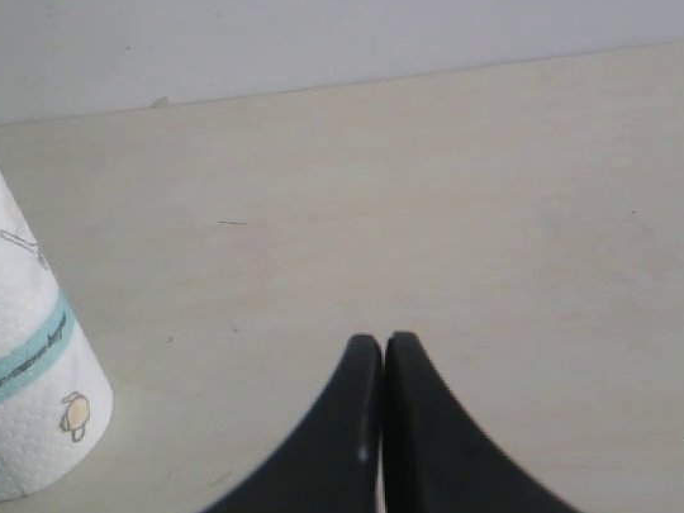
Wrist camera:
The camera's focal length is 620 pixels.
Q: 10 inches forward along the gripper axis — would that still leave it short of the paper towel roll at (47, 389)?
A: No.
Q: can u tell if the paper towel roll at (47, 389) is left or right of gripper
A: left
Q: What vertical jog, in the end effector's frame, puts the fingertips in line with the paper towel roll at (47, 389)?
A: 4.3 inches down.
